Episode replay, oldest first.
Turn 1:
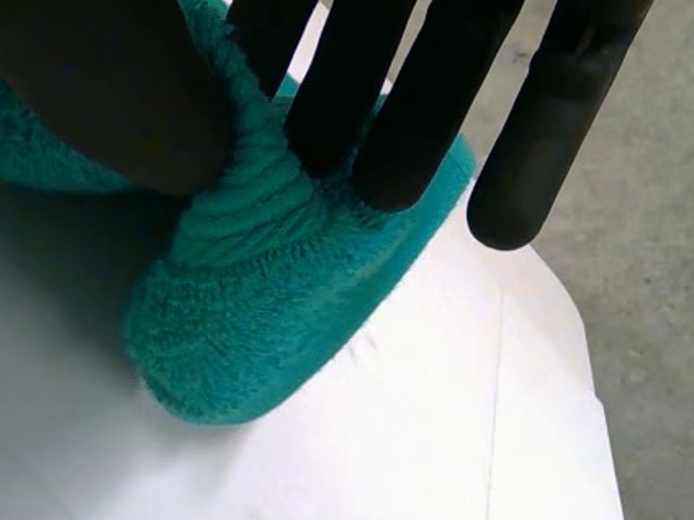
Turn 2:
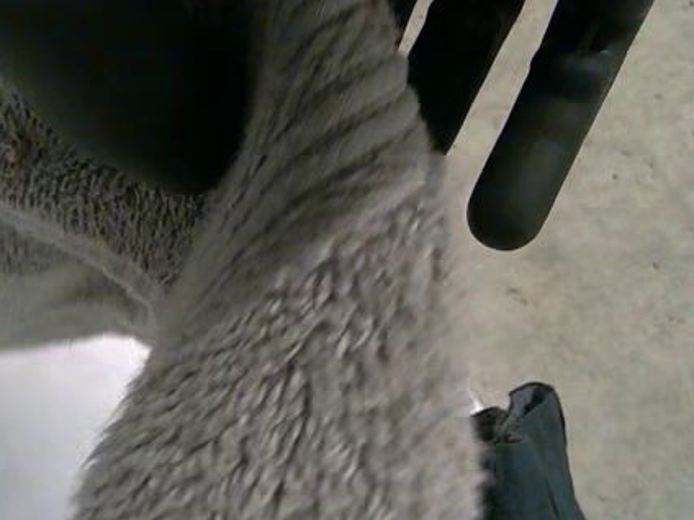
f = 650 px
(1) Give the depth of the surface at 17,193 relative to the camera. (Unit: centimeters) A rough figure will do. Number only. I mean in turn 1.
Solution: 19
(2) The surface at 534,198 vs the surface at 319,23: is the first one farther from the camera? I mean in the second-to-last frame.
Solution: nope
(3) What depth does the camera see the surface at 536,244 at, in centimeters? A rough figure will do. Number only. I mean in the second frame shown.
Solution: 73
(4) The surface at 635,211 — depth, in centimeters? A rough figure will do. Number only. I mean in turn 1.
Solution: 63
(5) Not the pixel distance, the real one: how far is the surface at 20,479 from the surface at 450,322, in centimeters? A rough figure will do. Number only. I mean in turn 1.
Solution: 28
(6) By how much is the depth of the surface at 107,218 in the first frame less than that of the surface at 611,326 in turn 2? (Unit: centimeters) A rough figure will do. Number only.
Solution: 50
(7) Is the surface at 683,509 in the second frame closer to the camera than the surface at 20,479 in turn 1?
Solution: nope
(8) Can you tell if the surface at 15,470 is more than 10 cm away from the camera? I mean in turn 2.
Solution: yep
